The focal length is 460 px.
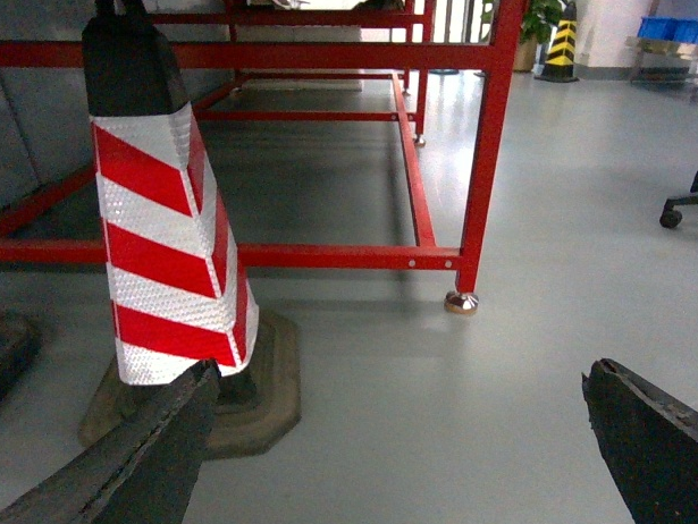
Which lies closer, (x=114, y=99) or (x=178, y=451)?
(x=178, y=451)

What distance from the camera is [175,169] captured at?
617mm

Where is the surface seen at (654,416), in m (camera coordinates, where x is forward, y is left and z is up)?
(0.074, -0.051, -0.026)

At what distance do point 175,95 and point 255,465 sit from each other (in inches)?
22.40

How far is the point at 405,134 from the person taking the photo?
1.924m

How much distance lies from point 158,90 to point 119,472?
1.985 feet

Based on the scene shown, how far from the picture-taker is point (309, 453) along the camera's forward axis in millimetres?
745

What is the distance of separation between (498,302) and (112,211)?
86.1 centimetres

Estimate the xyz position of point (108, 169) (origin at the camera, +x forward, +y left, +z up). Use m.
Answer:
(0.606, 0.318, 0.123)

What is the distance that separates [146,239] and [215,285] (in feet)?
0.380

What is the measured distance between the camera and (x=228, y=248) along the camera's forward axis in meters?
0.777

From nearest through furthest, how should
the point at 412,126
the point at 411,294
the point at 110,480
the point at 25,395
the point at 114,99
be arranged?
the point at 110,480 → the point at 114,99 → the point at 25,395 → the point at 411,294 → the point at 412,126

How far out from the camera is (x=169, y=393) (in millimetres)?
89

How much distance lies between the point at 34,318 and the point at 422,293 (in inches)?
36.59

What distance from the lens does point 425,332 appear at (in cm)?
101.1

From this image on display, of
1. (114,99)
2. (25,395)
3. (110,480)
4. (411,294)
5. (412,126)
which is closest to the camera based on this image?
(110,480)

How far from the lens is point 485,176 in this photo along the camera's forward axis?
2.979 ft

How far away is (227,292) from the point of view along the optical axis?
732 millimetres

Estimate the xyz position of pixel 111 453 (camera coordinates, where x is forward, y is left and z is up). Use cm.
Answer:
(7.3, 3.8, -3.1)

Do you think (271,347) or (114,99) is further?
(271,347)

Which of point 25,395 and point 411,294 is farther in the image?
point 411,294

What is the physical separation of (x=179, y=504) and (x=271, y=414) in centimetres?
73.4

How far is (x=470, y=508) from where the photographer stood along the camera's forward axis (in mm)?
662
